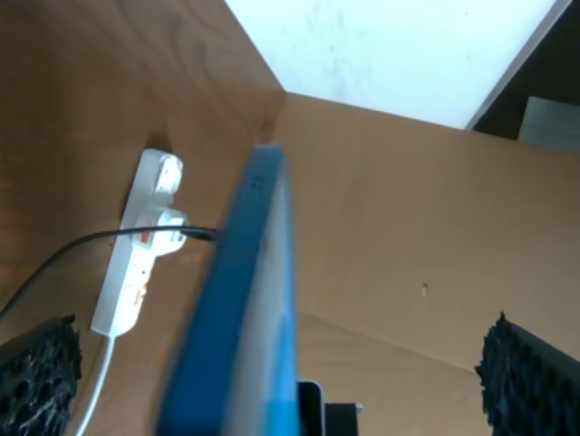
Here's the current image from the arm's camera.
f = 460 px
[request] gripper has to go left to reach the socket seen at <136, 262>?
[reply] yep
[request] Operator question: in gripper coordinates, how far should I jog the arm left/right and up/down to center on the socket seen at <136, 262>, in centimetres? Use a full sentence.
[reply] Aligning the claw with the socket seen at <136, 262> in the gripper frame takes 16 centimetres left and 22 centimetres down.
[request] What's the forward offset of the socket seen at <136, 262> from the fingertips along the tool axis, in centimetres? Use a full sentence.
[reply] Ignoring sideways offset, the socket seen at <136, 262> is ahead of the fingertips along the gripper's axis by 34 centimetres.
